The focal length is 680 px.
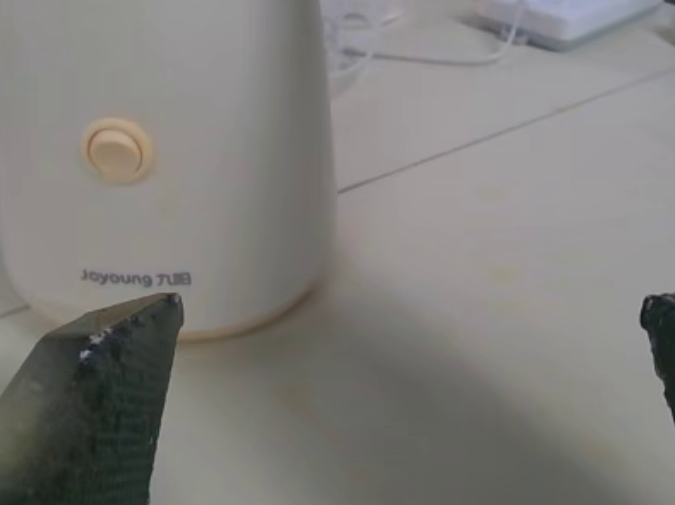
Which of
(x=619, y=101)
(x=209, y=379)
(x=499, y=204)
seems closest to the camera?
(x=209, y=379)

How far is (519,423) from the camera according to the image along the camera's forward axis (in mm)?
220

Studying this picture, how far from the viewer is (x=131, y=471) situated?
80mm

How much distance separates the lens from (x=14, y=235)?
0.24 metres

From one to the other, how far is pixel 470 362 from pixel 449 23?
40.2cm

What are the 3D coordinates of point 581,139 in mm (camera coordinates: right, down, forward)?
(147, -68, 403)

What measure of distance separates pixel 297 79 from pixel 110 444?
0.560ft

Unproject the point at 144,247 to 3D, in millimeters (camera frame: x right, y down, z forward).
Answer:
(-64, -2, 224)

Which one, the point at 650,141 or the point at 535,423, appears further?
the point at 650,141

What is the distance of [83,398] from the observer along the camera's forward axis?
0.221 ft

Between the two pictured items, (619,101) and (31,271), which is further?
(619,101)

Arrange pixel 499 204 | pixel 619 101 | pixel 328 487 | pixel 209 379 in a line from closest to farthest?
pixel 328 487 < pixel 209 379 < pixel 499 204 < pixel 619 101

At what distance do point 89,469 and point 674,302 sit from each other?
0.08 m

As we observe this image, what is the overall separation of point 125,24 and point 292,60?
0.177ft

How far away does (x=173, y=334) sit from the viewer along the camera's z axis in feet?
0.33

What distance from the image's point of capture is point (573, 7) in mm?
528

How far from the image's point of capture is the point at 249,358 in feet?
0.80

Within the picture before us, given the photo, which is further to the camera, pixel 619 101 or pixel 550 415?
pixel 619 101

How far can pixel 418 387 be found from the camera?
9.18 inches

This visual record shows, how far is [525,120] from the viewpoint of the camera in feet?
1.38

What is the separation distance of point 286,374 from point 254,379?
0.038 feet

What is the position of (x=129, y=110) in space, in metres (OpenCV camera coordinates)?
(-0.062, -0.042, 0.201)

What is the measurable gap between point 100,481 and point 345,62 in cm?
44.2
